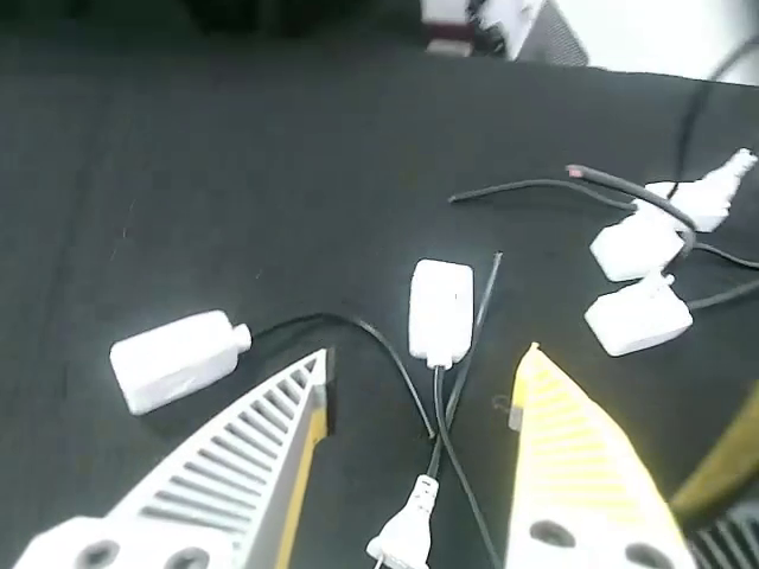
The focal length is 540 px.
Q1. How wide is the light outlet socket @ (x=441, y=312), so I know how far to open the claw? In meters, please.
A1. Roughly 0.033 m.

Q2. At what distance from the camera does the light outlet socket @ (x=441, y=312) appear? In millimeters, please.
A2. Roughly 272 mm.

